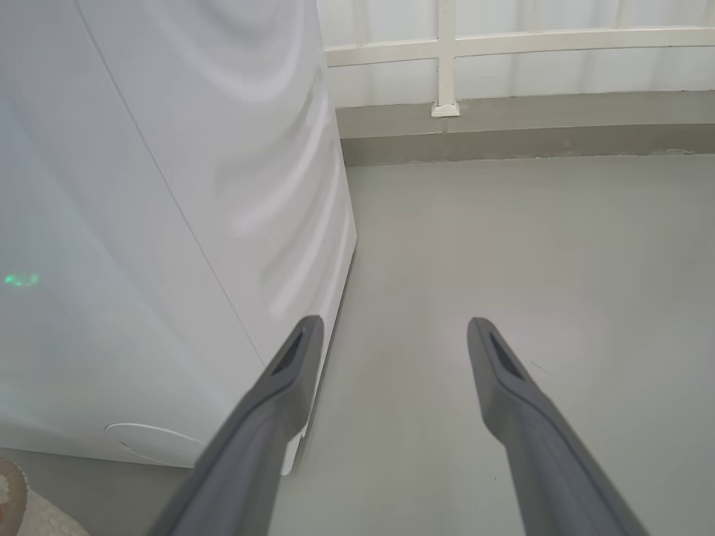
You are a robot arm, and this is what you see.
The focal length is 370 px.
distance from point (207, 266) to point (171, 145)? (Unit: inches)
2.9
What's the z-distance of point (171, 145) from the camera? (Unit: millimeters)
207
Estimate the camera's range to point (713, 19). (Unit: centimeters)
66.9
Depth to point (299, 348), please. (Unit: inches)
3.5
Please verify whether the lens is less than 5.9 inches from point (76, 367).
Nope
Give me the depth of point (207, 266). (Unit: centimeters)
23.9
